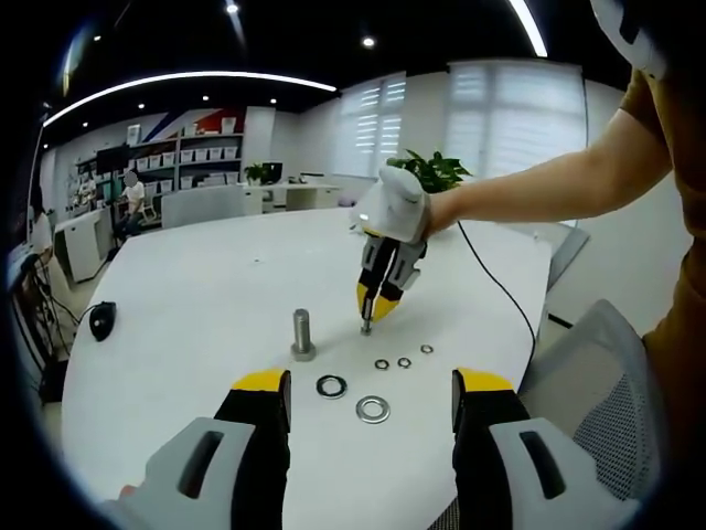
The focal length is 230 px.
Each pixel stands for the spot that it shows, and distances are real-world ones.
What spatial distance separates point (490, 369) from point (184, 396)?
1.318 ft

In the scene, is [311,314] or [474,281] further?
[474,281]

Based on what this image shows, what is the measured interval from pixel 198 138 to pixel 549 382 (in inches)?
202.03

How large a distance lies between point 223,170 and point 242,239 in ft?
13.703

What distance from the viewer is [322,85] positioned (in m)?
3.295

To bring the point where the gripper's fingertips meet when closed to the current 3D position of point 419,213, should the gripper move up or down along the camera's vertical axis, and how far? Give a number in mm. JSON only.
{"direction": "up", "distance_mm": 119}

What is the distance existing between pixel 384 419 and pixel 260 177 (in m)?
3.317

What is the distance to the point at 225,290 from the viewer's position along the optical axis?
0.399m

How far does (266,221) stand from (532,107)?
2.620 meters

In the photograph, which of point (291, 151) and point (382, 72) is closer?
point (382, 72)

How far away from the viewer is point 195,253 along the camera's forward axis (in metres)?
0.551

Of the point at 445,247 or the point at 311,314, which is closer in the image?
the point at 311,314

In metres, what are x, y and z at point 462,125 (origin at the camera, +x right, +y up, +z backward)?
(1.106, 1.635, -2.112)

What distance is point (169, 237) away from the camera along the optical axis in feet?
2.138

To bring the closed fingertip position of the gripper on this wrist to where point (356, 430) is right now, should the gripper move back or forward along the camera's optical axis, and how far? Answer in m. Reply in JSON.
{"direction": "forward", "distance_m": 0.079}

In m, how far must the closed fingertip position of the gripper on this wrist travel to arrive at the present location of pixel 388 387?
0.162

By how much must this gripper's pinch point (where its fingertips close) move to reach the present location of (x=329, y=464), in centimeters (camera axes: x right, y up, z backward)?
(-3.6, -11.7, -3.9)

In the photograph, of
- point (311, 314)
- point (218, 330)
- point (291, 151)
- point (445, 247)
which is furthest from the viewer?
point (291, 151)

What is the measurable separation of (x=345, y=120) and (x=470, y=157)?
2494 mm

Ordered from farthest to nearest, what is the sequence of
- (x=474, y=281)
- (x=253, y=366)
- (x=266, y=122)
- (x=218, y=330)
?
(x=266, y=122) → (x=474, y=281) → (x=218, y=330) → (x=253, y=366)

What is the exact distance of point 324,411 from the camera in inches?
8.35

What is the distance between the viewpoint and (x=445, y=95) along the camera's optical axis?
215.7cm

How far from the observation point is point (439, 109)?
2.268 meters

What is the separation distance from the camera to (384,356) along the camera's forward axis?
11.92 inches

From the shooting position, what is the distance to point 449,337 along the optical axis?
0.350 metres

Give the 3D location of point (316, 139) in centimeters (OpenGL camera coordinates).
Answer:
(-102.9, 273.4, -429.6)

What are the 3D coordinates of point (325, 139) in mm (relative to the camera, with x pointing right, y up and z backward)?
(-768, 2559, -4048)
